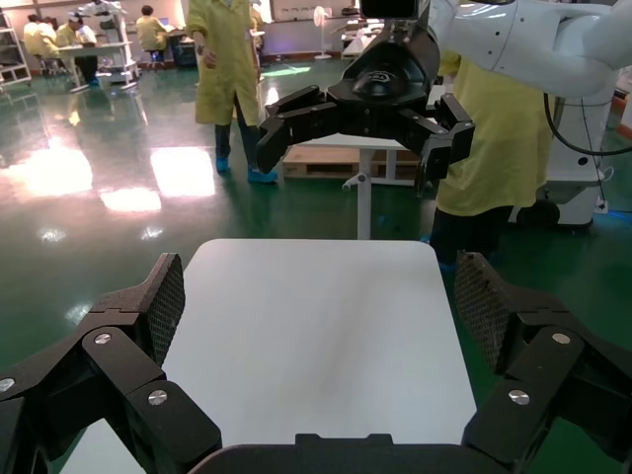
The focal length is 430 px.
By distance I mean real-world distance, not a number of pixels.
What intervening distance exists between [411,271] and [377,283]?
0.079 m

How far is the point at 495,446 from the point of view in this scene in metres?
0.075

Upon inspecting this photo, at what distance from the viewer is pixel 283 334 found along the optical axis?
66.2 cm

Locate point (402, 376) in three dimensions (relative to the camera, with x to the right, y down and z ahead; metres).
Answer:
(0.120, 0.196, 0.610)

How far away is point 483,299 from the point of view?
0.143m

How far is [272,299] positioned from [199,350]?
0.153m

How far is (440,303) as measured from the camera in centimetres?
74.8

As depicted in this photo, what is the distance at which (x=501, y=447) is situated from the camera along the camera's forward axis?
7.5 centimetres

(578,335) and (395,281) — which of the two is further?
(395,281)

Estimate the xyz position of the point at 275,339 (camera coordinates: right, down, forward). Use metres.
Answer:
(-0.063, 0.156, 0.653)

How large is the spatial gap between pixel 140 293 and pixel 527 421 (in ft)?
0.343

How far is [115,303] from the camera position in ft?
0.400

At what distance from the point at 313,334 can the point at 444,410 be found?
21.2 centimetres

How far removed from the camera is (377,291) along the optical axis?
0.764 metres

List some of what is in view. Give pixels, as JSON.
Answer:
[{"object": "yellow coat", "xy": [226, 78]}]

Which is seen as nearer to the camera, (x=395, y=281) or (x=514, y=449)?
(x=514, y=449)

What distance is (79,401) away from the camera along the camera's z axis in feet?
0.314

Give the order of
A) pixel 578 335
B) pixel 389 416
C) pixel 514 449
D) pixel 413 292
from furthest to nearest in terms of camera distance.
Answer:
pixel 413 292 → pixel 389 416 → pixel 578 335 → pixel 514 449
